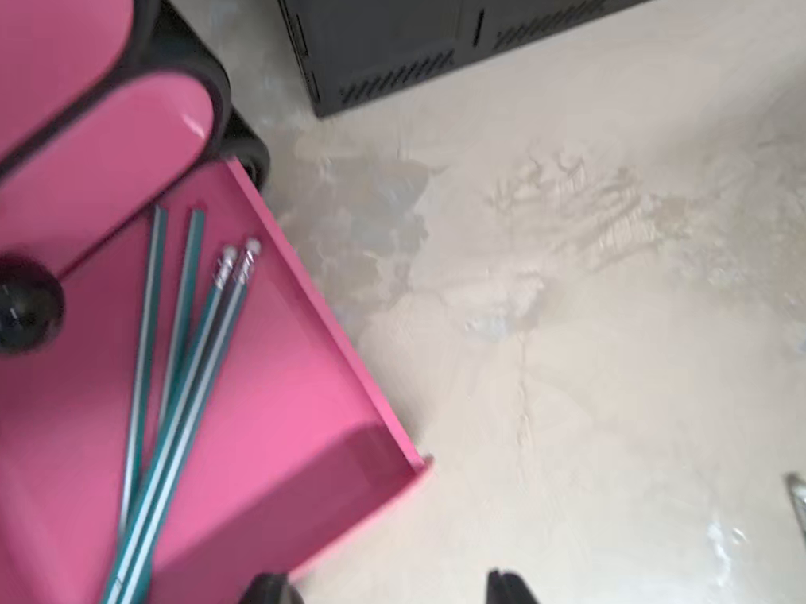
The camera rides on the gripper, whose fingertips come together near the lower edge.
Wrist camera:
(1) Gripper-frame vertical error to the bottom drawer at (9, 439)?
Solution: The TCP, moving up or down in the gripper's own frame to center on the bottom drawer at (9, 439), needs to go 6.9 cm down.
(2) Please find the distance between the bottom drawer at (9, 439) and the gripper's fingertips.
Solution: The gap from the gripper tips to the bottom drawer is around 22.0 cm.
